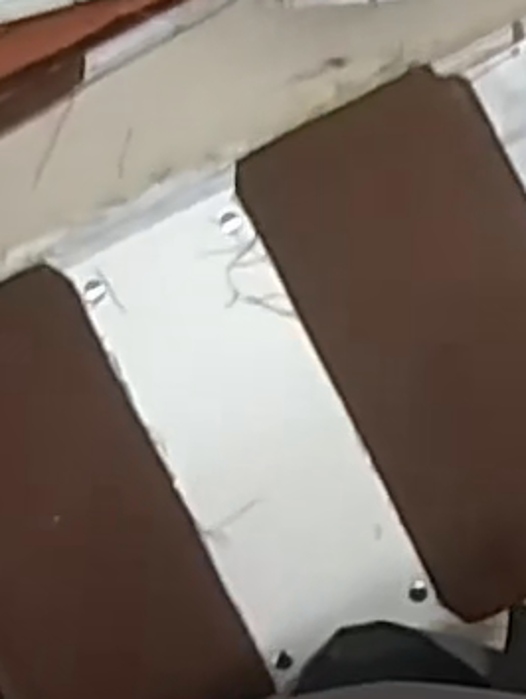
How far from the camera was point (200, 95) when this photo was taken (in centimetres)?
58.0

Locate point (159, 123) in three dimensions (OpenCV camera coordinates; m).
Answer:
(-0.050, -0.109, 0.582)

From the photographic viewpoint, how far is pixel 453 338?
0.579 meters

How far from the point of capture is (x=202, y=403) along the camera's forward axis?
0.582 metres

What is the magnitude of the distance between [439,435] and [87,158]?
21.7cm

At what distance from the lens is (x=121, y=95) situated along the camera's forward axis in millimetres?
579

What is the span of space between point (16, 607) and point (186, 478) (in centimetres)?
10.5

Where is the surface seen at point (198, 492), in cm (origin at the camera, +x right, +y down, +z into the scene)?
(-3.1, 7.0, 58.2)

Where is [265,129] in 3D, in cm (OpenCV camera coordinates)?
(0.2, -10.8, 58.9)

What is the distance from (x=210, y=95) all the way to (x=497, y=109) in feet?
0.452

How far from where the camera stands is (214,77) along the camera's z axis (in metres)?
0.579

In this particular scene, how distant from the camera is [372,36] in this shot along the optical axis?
57.9 centimetres

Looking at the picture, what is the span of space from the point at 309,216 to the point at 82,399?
14.2cm

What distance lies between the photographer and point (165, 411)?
1.913 feet

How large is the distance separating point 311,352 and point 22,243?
0.152 meters

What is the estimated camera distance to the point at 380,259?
579 millimetres

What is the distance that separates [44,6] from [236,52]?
0.096 metres

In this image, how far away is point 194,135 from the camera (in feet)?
1.917
